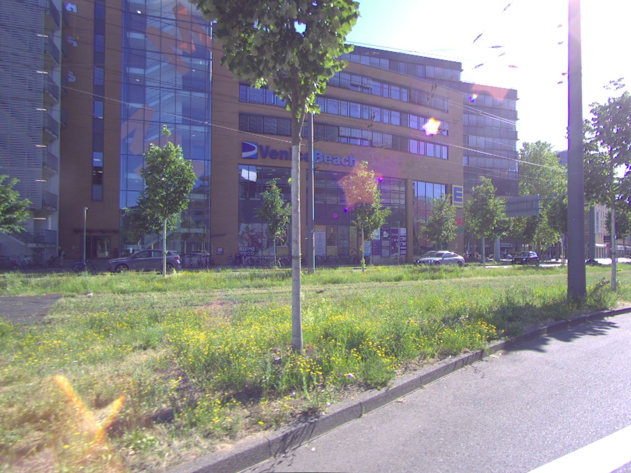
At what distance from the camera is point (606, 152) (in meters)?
12.1

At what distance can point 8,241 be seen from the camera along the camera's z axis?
31614mm

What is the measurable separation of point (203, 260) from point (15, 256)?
47.8ft

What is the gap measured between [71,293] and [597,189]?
16.9 meters

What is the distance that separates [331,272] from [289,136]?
1381 cm

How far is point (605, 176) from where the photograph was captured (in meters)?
12.3

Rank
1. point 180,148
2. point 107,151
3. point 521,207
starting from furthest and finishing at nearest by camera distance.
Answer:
point 521,207 > point 107,151 > point 180,148

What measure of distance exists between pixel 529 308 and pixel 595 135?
20.6 feet

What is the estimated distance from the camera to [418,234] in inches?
2041

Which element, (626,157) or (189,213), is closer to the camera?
(626,157)

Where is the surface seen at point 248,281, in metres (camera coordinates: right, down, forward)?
(-2.80, 1.81, 16.11)

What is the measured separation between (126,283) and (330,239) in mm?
32580

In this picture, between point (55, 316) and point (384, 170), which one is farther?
point (384, 170)

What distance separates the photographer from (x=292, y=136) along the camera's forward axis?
4.83 metres

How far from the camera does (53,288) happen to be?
1324 centimetres

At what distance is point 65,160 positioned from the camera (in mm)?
36440

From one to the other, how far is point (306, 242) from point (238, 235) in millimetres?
7777

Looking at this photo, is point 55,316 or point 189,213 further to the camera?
point 189,213

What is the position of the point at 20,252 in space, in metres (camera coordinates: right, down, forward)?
(-24.64, 1.25, 31.86)

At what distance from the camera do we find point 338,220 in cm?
4596

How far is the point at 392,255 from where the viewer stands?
49.3m

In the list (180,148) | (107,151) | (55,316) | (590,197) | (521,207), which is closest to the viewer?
(55,316)

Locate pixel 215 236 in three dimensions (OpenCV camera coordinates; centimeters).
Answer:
(-1052, 2, 4049)
